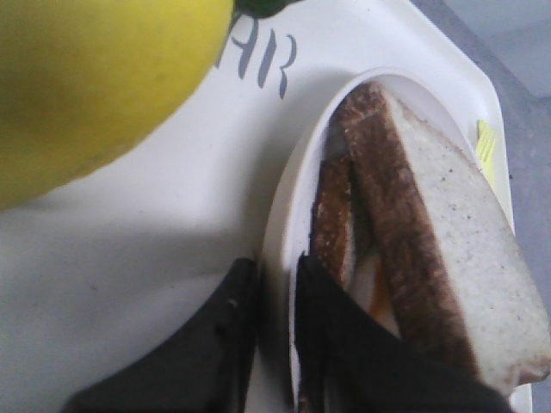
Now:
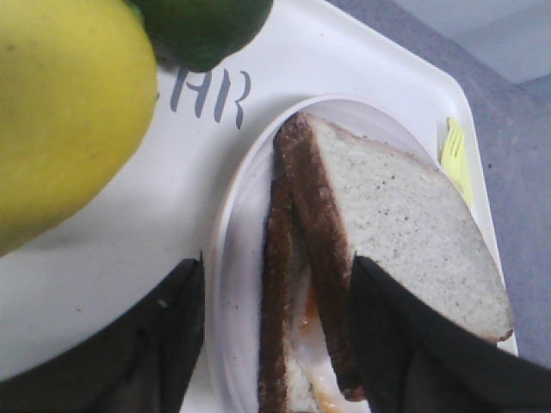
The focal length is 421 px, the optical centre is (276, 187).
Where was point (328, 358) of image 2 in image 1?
hidden
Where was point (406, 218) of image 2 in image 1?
[468, 218]
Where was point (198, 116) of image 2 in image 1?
[241, 77]
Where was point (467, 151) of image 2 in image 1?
[497, 158]
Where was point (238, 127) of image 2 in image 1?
[281, 97]
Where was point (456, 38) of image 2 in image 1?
[485, 41]
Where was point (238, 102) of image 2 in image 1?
[283, 69]
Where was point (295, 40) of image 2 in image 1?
[345, 10]
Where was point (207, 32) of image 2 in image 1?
out of view
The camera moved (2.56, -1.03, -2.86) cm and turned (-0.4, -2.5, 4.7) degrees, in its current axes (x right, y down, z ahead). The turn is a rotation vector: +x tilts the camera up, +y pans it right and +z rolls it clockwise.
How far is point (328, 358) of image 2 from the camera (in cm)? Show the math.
Same point in image 1: hidden, so can't triangulate
Depth ≈ 17.1 cm
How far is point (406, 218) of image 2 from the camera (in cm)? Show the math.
Same point in image 1: (468, 218)
Lens distortion: small
Without the rotation = (468, 218) rotated by (0.4, 2.5, -4.7) degrees = (492, 199)
Parallax in x = 492 - 406 = 86 px
Pixels from centre = 492 - 276 = 216 px
Depth = (focal length * move right - pixels from centre * move ahead) / parallax = (421 * 2.56 - 216 * (-2.86)) / 86 = (1077.76 - (-617.76)) / 86 = 1695.52 / 86 = 19.7 cm
